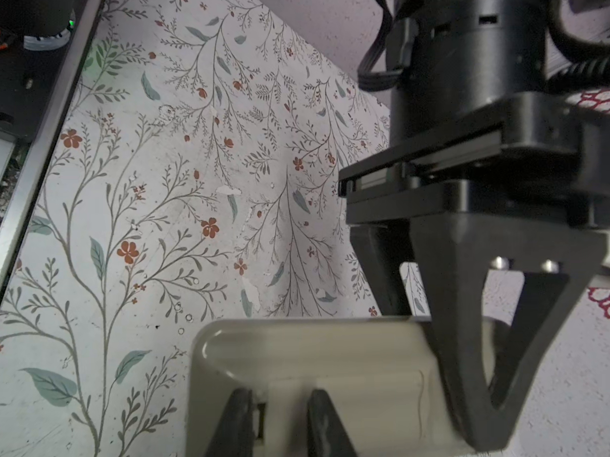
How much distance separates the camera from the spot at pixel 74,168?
about 23.8 cm

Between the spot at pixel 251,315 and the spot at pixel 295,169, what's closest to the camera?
the spot at pixel 251,315

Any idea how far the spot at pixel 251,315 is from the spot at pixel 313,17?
about 51.5 cm

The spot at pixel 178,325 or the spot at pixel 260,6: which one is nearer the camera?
the spot at pixel 178,325

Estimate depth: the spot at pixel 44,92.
about 23.0 cm

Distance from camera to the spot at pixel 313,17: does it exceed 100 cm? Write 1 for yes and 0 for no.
0

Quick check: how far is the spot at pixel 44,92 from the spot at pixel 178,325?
about 19.3 cm

